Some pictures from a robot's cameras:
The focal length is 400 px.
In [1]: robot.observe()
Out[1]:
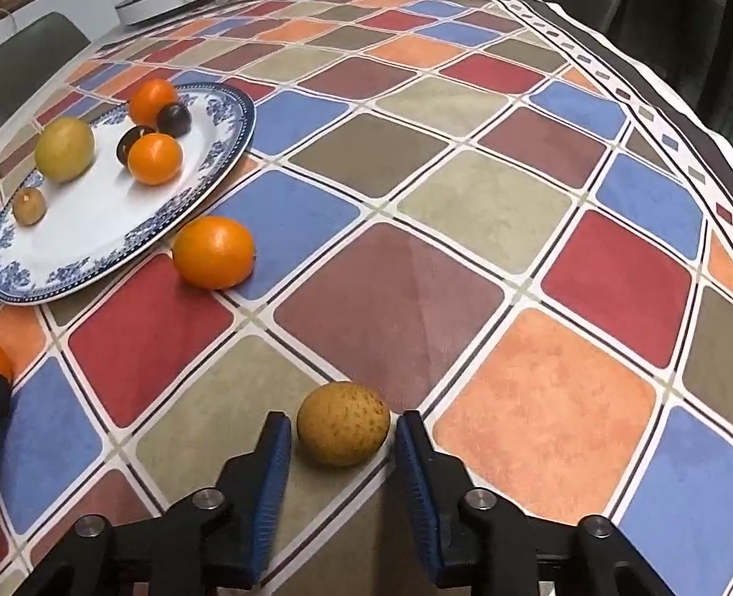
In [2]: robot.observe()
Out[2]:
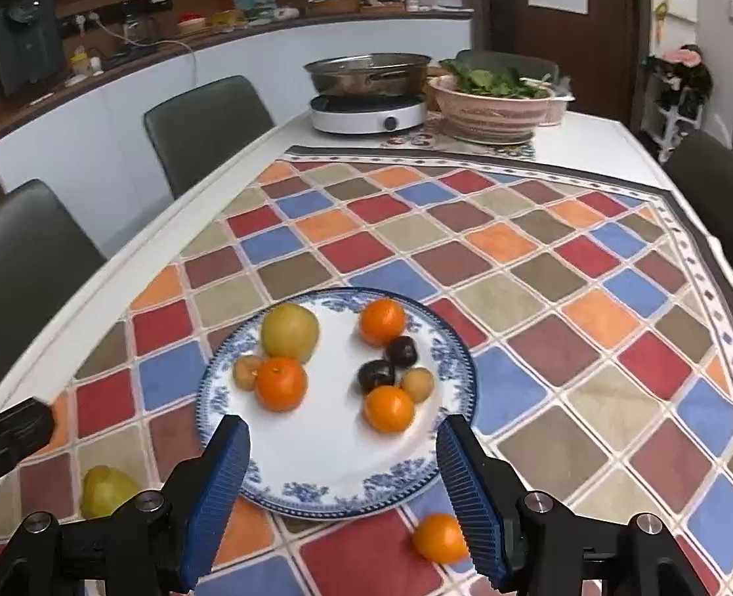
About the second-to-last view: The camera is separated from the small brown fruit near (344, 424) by 4.2 inches.
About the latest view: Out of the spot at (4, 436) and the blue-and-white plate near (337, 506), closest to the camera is the spot at (4, 436).
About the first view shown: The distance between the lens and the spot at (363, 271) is 6.4 inches.
